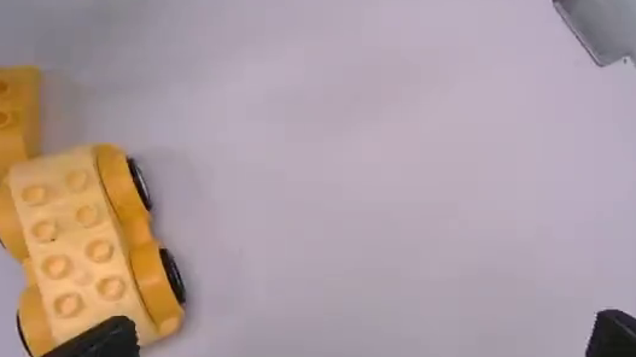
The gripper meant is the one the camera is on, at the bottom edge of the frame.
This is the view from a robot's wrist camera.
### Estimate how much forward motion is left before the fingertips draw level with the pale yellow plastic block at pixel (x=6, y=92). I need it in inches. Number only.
5.8

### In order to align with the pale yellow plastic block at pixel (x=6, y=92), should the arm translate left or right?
left

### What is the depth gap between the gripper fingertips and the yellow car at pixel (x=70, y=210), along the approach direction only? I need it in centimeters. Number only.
9.8

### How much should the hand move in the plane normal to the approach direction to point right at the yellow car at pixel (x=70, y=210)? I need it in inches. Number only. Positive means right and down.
(-4.9, 1.1)

